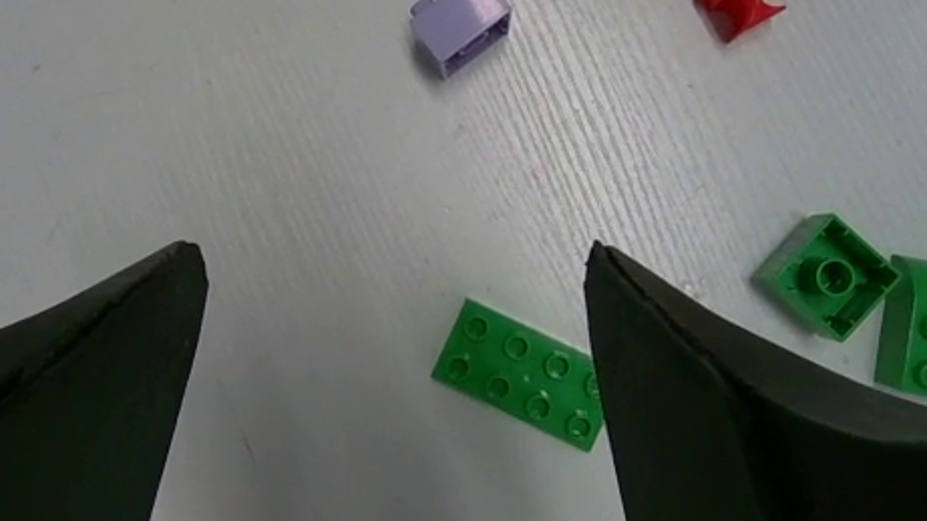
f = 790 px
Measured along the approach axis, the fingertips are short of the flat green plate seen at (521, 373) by 4.4 cm.
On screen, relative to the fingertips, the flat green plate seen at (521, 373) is lower.
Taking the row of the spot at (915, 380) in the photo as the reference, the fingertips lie above it.
